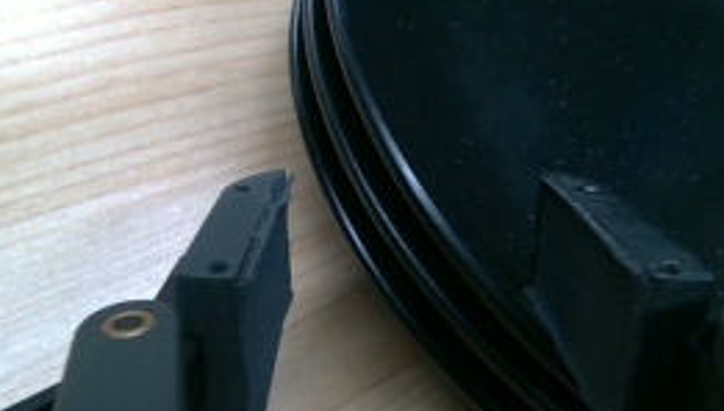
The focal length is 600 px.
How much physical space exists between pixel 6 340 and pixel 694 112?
7.95 inches

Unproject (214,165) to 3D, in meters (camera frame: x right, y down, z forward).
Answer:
(-0.036, -0.010, 0.148)

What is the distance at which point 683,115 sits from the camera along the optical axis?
19.4 cm

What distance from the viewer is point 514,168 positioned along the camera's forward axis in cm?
16.2

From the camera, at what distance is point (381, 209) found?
101mm

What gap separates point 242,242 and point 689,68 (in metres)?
0.18

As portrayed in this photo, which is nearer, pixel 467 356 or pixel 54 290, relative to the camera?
pixel 467 356

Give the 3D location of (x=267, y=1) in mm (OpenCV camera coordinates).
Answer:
(-29, -63, 182)

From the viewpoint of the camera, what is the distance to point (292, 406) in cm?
12.5

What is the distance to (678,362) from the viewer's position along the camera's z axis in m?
0.07

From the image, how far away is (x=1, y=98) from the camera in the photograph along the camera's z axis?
5.38 inches

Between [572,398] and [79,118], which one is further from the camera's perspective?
[79,118]

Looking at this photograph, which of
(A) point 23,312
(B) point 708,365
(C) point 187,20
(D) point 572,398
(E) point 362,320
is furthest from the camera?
(C) point 187,20

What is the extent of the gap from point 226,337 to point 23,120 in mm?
96

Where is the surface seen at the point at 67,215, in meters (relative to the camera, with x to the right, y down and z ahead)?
(-0.063, 0.002, 0.129)

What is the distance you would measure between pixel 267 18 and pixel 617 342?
14.0cm

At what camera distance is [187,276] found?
71mm

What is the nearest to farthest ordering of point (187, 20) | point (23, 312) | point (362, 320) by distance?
point (23, 312)
point (362, 320)
point (187, 20)

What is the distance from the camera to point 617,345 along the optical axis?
0.07 m

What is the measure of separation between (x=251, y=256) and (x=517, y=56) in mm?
132

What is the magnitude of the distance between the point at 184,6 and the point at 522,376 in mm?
136

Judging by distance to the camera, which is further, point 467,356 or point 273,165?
point 273,165

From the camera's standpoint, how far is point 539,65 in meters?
0.18
